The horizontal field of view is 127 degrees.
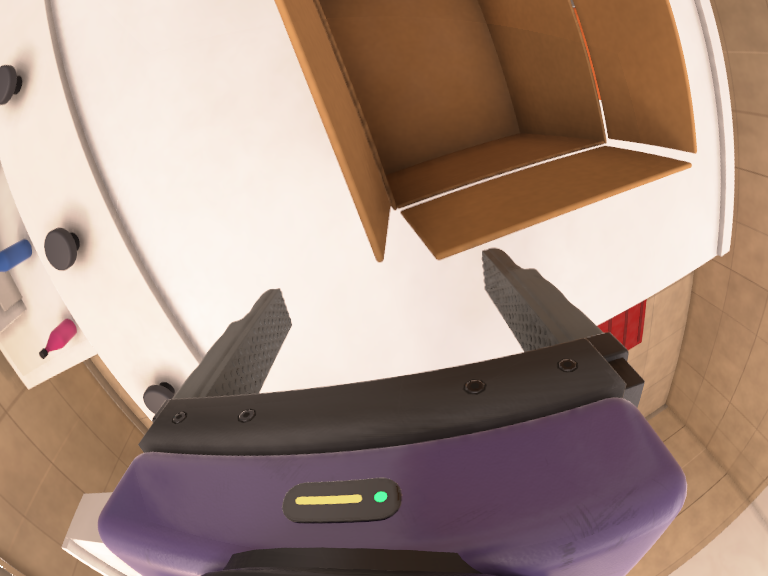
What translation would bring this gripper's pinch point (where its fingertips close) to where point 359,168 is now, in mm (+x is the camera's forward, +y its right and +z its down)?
(-56, -9, -47)

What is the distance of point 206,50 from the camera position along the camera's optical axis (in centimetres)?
26.7

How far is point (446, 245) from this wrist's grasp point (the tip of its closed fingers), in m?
0.062

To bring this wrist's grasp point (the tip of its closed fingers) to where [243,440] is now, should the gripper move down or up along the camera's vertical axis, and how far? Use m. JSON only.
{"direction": "down", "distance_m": 0.031}

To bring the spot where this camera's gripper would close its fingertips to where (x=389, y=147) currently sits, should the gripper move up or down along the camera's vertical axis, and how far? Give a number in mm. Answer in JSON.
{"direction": "up", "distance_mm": 129}

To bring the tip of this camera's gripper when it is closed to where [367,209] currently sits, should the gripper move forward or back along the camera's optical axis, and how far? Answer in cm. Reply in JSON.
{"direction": "back", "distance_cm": 6.3}

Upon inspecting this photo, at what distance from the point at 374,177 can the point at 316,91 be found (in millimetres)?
67

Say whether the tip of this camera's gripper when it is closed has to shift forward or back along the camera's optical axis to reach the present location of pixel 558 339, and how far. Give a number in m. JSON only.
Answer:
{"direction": "back", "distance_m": 0.094}

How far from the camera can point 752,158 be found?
2.951 feet

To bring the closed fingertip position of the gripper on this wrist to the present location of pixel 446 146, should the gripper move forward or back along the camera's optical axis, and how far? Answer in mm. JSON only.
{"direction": "forward", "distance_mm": 117}

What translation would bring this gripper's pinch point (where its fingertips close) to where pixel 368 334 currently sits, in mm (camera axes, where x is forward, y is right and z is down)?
(248, -19, 58)

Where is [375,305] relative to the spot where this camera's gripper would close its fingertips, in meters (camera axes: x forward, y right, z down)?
(0.232, -0.010, 0.020)

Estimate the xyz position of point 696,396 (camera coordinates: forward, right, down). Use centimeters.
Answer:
(177.0, 236.9, 82.3)

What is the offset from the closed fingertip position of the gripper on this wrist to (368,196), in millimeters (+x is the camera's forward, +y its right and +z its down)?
(-54, -5, -36)

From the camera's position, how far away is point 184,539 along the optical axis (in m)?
0.040

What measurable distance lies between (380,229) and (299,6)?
0.100 metres

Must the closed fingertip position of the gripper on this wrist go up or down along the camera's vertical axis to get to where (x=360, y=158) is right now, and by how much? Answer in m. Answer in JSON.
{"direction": "up", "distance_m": 0.055}

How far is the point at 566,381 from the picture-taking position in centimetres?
6.0

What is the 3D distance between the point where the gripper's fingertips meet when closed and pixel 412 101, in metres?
0.196

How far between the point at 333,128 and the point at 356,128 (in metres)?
0.052
